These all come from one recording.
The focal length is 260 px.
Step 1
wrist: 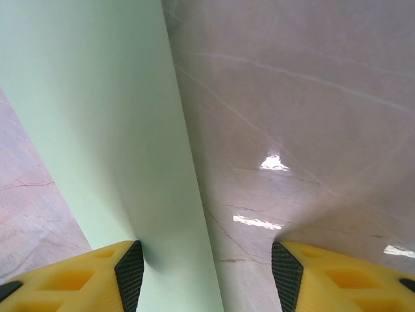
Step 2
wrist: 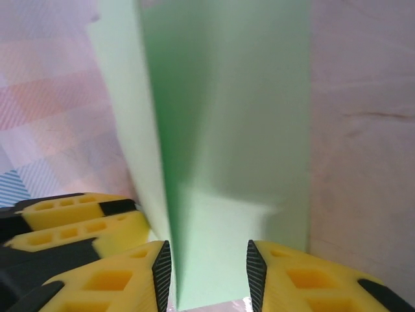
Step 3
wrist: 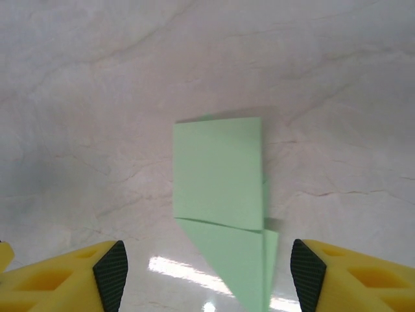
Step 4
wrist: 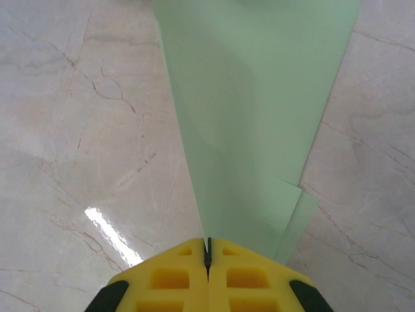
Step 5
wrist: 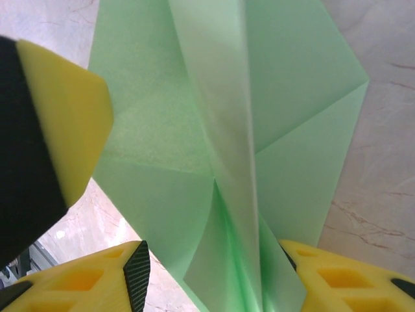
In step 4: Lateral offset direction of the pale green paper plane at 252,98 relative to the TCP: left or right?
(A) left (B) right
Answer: (B)
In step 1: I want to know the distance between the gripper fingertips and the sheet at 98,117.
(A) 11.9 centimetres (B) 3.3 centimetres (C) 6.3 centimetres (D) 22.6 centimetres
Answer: (C)
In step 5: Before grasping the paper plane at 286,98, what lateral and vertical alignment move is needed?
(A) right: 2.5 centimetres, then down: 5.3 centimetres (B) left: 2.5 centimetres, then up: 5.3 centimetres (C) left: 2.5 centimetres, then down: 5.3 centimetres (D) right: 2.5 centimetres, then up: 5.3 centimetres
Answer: (D)
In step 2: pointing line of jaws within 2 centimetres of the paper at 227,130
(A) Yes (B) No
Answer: (B)
